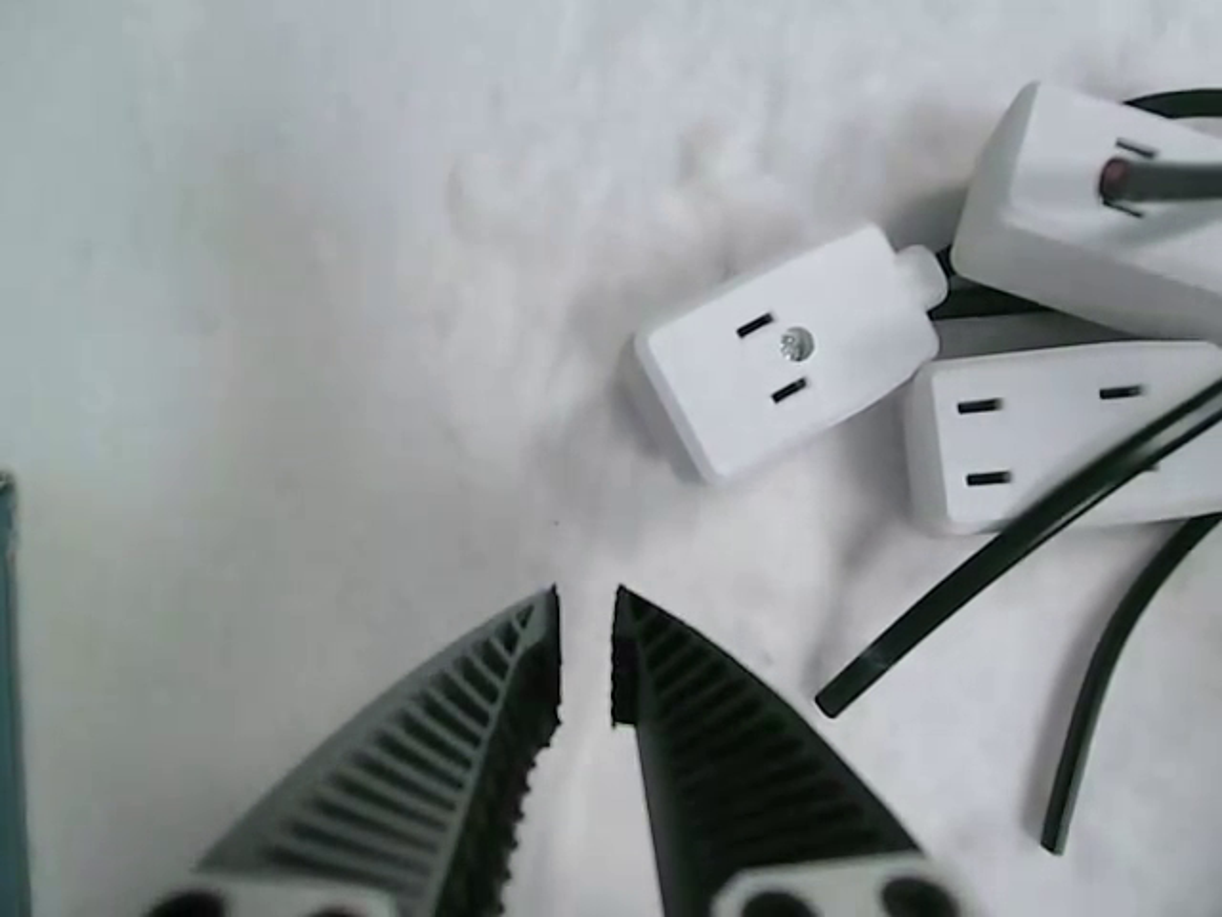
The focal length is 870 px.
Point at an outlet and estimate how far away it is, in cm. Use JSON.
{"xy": [791, 375], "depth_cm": 12.4}
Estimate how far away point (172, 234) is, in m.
0.167
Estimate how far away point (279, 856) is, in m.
0.081
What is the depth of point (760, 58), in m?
0.150
